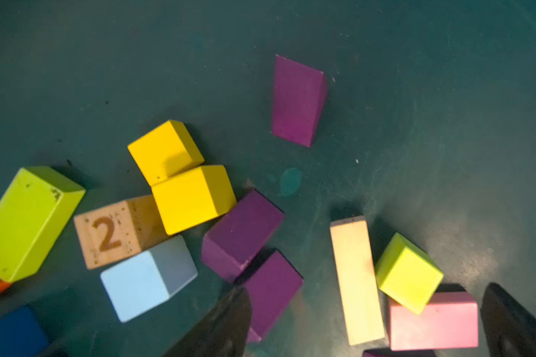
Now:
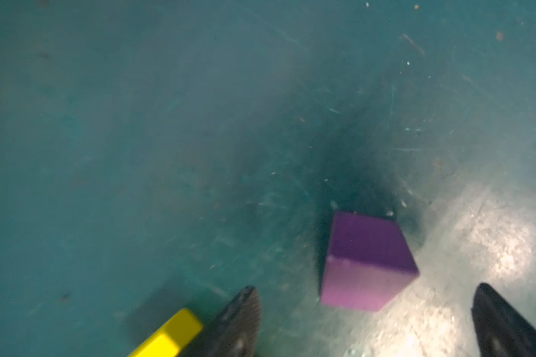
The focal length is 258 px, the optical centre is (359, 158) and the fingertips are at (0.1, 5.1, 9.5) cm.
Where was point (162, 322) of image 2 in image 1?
[169, 118]
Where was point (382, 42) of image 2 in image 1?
out of view
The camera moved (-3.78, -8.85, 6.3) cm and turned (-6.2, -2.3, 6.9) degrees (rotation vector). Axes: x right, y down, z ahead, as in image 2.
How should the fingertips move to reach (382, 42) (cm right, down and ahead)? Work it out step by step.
Same point in image 1: out of view, so can't triangulate
Depth by eye ≈ 10.9 cm
Right of the camera ≈ 0.9 cm
Down from the camera ≈ -4.6 cm
Offset = (right, down, depth) - fingertips = (0.9, -4.6, 10.9) - (0.1, 5.1, 9.5) = (0.8, -9.7, 1.4) cm
If I closed now, would that point be between the fingertips? no
